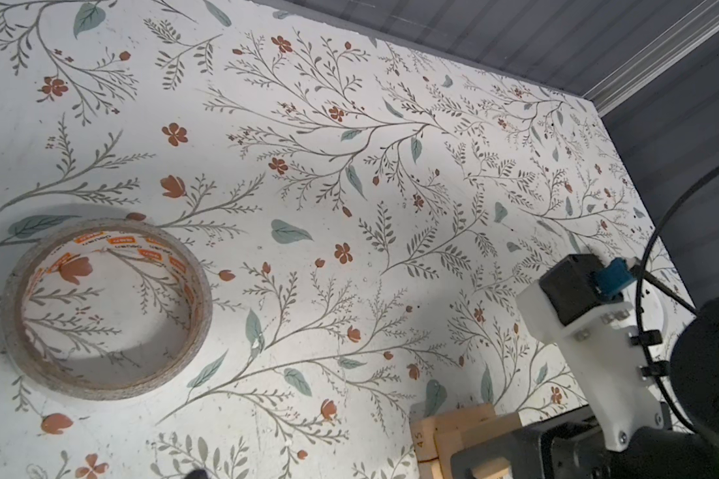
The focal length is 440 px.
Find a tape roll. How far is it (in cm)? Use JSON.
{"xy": [104, 310], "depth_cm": 23.9}
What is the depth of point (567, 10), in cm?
60.2
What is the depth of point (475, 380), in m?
0.368
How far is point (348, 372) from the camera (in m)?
0.306
